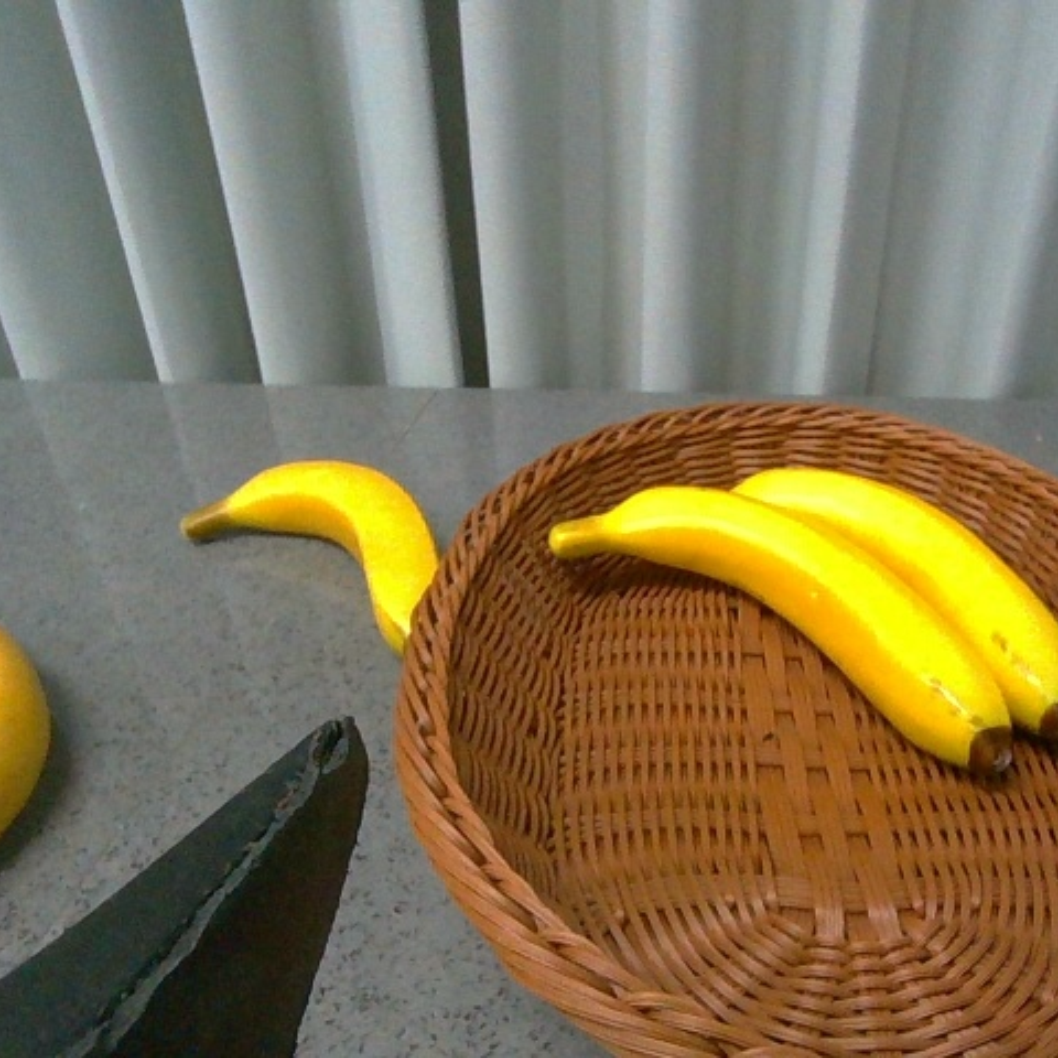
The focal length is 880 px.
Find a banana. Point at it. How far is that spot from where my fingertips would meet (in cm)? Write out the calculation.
Where the fingertips would meet: pixel (691, 736), depth ≈ 10.0 cm
Banana: pixel (838, 596), depth ≈ 32.9 cm
Forward = object depth - fingertip depth = 32.9 - 10.0 = 22.9 cm
Right of the fingertips ≈ 7.3 cm
Down from the fingertips ≈ -0.1 cm
Distance = sqrt(forward^2 + right^2 + down^2) = sqrt(22.9^2 + 7.3^2 + (-0.1)^2) = 24.0 cm
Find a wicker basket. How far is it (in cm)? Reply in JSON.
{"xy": [688, 836], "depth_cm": 27.1}
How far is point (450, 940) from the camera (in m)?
0.254
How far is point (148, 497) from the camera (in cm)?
49.8
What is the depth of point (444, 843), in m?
0.200
